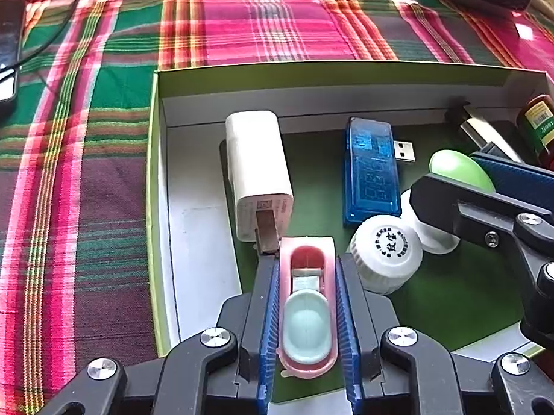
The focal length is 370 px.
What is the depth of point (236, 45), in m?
0.225
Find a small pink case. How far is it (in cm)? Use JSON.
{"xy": [307, 306], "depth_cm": 10.9}
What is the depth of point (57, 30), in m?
0.214
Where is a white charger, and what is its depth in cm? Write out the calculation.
Location: (257, 176)
Endpoints: (230, 186), (289, 178)
Apparent size = √((289 − 230)² + (186 − 178)²) = 60 px
Real size ≈ 2.0 cm
Depth = focal length × real size ÷ apparent size = 370 × 2.0 ÷ 60 = 12.3 cm
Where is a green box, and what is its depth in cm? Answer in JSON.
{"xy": [334, 74], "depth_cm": 17.4}
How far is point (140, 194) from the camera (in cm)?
15.1
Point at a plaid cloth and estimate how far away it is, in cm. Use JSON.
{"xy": [63, 212], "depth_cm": 13.8}
